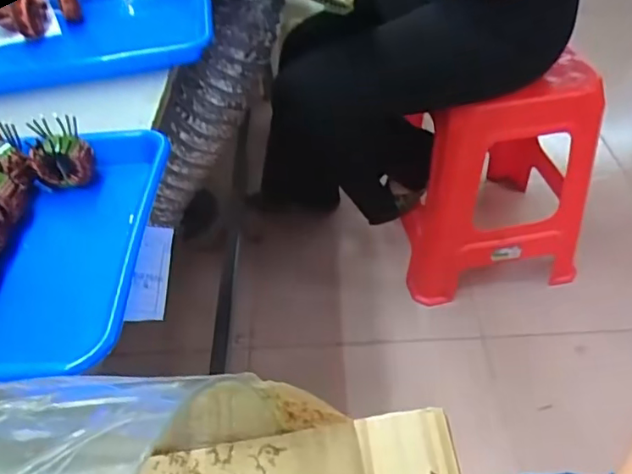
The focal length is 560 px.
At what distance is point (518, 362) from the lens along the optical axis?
3.703 ft

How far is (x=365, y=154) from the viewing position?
1107 mm

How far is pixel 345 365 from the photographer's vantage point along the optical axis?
1166 mm

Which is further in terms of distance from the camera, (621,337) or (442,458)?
(621,337)

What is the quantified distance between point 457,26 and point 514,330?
65.0 centimetres

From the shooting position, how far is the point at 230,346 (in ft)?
3.983

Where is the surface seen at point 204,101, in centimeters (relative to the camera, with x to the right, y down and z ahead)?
(-21.2, -25.8, 106.0)

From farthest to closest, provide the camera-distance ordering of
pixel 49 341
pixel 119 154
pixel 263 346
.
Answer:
pixel 263 346 → pixel 119 154 → pixel 49 341

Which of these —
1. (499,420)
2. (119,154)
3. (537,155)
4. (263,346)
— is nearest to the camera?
(119,154)

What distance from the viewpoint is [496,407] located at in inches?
42.78

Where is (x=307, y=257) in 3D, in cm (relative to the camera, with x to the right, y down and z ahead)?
(-2.2, 5.2, 139.1)

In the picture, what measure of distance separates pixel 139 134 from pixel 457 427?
0.858 m

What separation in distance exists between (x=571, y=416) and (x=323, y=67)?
805 millimetres

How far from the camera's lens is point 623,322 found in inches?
46.14

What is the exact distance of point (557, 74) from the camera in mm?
989

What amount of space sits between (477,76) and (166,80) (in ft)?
1.819

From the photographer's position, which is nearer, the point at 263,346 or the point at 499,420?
the point at 499,420

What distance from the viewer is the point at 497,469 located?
1.042m

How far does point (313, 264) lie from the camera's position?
1.372 meters

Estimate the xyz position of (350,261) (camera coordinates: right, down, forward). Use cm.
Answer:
(8.4, 6.2, 136.8)

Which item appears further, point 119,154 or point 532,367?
point 532,367

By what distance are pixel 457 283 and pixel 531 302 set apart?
0.167 m

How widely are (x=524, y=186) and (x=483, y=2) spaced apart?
81.5 cm
